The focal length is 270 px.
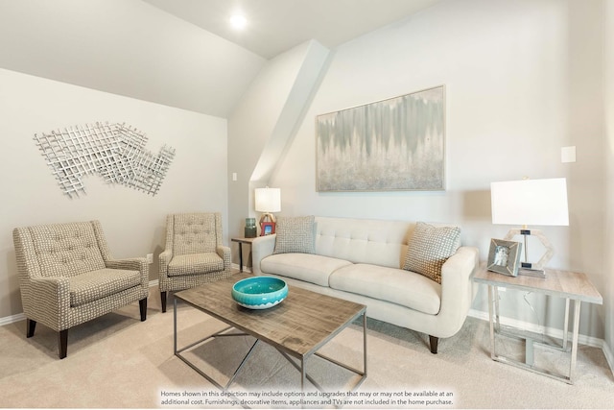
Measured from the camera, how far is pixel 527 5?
211cm

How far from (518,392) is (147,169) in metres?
3.90

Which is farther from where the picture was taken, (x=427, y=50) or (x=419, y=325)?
(x=427, y=50)

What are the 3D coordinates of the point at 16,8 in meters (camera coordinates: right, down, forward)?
(-2.23, -1.51, 2.10)

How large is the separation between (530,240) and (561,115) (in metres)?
0.96

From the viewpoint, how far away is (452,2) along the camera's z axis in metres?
2.44

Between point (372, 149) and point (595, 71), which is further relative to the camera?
point (372, 149)

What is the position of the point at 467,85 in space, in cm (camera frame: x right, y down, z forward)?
(140, -104, 239)

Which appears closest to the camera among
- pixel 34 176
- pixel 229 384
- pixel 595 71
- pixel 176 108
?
pixel 229 384

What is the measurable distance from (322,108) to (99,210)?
9.13 ft

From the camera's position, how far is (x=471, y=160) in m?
2.39

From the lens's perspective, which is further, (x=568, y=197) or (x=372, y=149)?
(x=372, y=149)

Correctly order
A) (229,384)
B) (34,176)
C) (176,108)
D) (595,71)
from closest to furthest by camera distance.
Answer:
(229,384) < (595,71) < (34,176) < (176,108)

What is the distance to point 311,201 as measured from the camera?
3.55m

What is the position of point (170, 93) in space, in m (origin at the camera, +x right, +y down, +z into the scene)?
(-1.66, -1.35, 3.32)

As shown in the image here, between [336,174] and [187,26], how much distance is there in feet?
7.08

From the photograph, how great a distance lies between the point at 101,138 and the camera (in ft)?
9.64

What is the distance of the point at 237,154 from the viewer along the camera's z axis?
13.0 feet

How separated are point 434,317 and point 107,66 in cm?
369

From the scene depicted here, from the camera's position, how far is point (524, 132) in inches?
84.6

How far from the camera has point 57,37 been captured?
2365 mm

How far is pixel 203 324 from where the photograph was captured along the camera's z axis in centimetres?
235

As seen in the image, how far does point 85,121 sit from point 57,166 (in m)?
0.54
